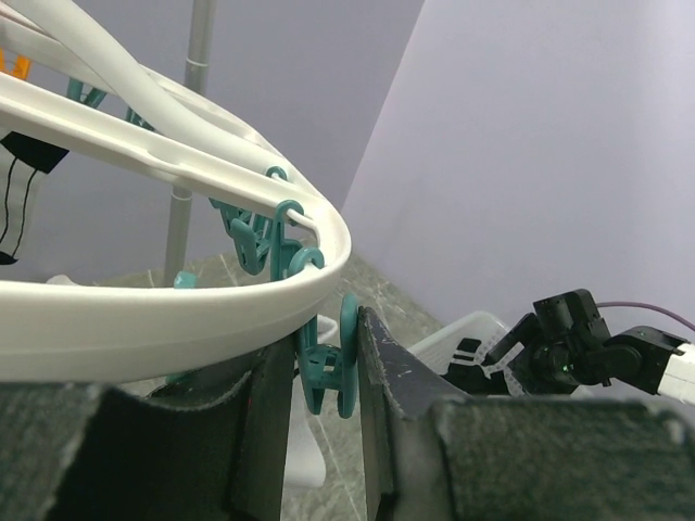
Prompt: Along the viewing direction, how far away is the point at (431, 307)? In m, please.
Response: approx. 0.992 m

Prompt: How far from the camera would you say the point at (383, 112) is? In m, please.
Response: approx. 0.970 m

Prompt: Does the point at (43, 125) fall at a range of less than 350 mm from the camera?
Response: yes

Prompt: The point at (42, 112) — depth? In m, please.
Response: approx. 0.155 m

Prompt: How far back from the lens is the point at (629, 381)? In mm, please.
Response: approx. 488 mm

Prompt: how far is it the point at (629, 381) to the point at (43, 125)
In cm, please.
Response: approx. 58.3 cm

